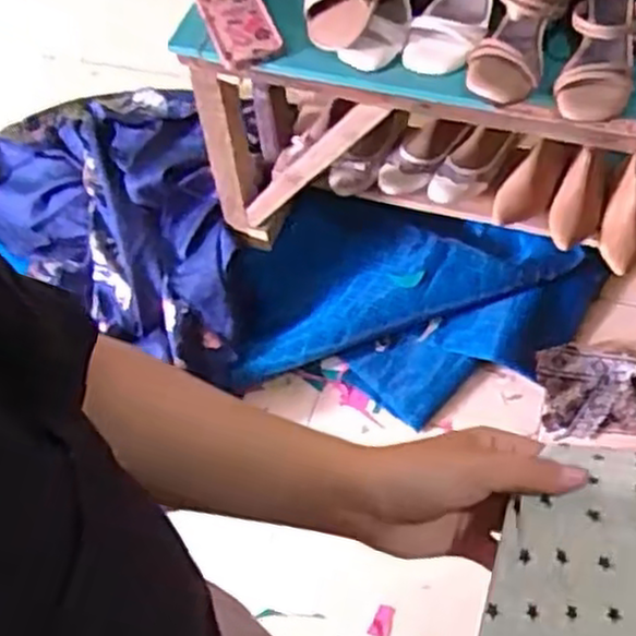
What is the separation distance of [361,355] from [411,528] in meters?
1.088

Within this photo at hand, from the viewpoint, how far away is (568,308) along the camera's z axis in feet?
5.006

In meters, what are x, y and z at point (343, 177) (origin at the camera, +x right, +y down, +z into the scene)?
(0.046, -0.239, 1.394)

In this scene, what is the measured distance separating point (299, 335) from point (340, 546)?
386 mm

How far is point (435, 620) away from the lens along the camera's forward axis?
124.4 cm

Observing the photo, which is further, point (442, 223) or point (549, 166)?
point (442, 223)

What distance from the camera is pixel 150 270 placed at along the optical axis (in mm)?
1484

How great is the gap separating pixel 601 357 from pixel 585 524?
43.63 inches

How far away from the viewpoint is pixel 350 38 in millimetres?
1048

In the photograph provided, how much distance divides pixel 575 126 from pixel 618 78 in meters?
0.070

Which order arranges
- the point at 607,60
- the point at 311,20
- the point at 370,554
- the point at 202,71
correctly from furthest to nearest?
1. the point at 370,554
2. the point at 202,71
3. the point at 311,20
4. the point at 607,60

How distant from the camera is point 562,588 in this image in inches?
14.59

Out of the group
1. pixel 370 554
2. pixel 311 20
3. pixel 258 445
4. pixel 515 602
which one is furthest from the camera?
pixel 370 554

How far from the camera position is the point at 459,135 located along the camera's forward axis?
137.3 centimetres

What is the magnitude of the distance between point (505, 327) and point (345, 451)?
1.111 meters

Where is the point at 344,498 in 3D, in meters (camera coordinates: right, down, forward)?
(0.014, 0.091, 0.401)

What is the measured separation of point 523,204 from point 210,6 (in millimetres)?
593

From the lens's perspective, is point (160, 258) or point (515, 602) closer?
point (515, 602)

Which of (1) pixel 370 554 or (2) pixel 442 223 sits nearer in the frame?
(1) pixel 370 554

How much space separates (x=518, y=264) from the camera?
147.2 centimetres

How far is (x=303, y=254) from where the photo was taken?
4.899 feet

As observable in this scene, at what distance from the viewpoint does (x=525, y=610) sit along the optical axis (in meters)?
0.367

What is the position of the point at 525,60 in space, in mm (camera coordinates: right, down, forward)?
(255, -314, 985)
